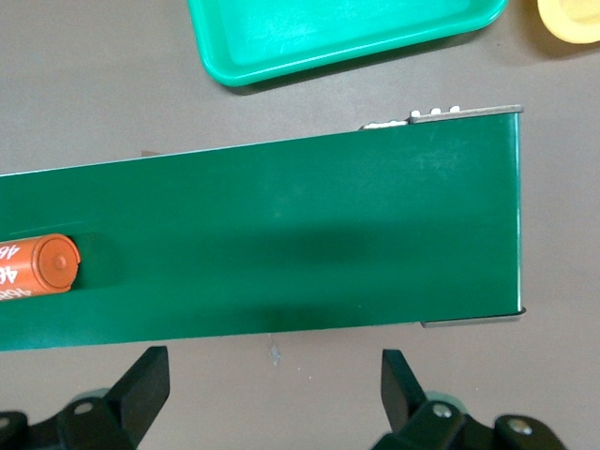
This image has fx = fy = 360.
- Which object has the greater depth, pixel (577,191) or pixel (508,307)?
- pixel (577,191)
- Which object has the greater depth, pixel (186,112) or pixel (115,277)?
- pixel (186,112)
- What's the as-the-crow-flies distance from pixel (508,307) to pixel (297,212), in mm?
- 177 mm
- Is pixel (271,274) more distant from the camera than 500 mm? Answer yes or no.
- no
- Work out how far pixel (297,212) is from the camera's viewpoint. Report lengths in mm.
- 272 mm
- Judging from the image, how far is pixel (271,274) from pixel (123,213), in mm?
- 125 mm
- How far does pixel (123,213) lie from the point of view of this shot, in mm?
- 282 mm
